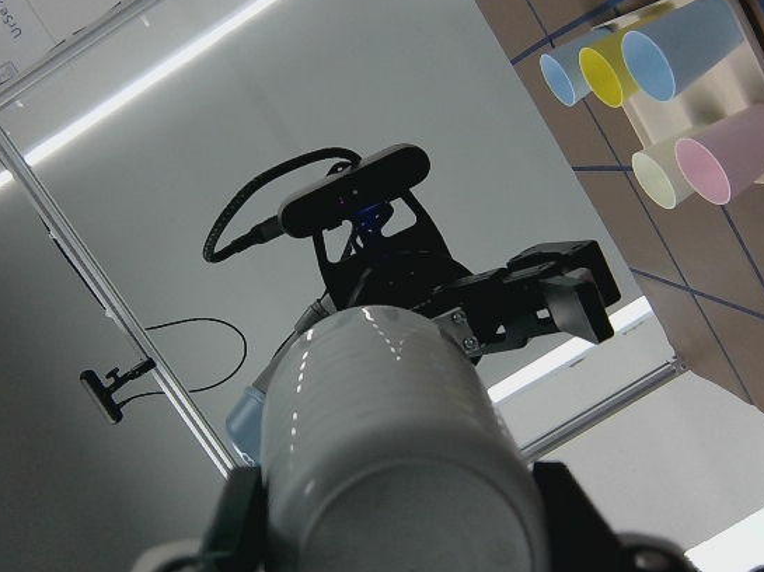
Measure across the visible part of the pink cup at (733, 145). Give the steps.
True span ≈ 6.7 cm
Endpoints: (721, 120), (752, 183)
Apparent span = √((752 − 721)² + (183 − 120)²) = 70 px
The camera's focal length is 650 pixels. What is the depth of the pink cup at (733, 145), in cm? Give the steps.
Depth = focal length × true span / apparent span = 650 × 6.7 / 70 = 62.2 cm
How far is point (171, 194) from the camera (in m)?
2.419
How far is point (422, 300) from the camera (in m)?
0.320
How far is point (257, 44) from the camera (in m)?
2.323
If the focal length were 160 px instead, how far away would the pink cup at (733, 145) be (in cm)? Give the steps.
Depth = focal length × true span / apparent span = 160 × 6.7 / 70 = 15.3 cm
